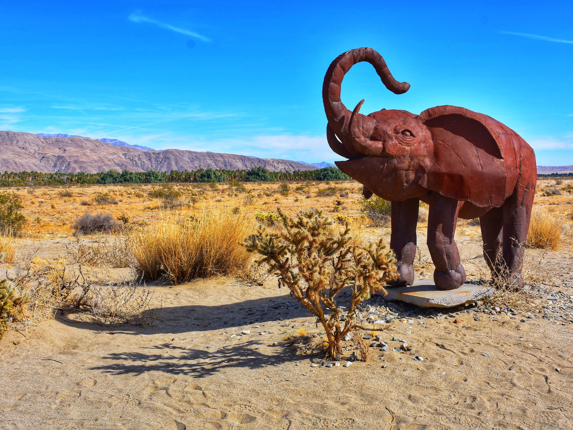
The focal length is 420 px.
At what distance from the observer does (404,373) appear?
11.9ft

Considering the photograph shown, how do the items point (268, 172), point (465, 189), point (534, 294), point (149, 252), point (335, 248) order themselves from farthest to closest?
1. point (268, 172)
2. point (149, 252)
3. point (534, 294)
4. point (465, 189)
5. point (335, 248)

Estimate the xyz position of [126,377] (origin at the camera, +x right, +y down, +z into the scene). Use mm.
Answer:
(-1419, 1446, 3690)

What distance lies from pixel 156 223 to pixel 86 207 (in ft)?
54.7

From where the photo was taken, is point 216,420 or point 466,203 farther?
point 466,203

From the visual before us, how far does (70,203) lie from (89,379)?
26.3 metres

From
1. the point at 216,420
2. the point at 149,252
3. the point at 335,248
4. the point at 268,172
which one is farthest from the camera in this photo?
the point at 268,172

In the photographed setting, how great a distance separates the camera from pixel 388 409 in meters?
3.08

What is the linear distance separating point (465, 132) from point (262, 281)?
426cm

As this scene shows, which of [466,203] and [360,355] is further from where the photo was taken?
[466,203]

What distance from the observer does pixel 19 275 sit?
5.71 m

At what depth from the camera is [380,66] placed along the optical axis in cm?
447

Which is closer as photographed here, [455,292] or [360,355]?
[360,355]

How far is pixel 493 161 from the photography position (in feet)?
15.5

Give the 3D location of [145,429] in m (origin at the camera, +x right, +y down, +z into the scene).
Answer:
(-0.98, 1.49, 2.89)

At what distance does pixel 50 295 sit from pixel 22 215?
1064 cm

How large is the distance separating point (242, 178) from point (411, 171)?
6194cm

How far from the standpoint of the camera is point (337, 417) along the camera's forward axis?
9.86 feet

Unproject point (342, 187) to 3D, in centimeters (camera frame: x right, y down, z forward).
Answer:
(522, -256, 3940)

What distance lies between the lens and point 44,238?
1248 cm

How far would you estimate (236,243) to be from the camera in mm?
7763

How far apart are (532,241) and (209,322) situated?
27.4 feet

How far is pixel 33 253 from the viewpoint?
9370mm
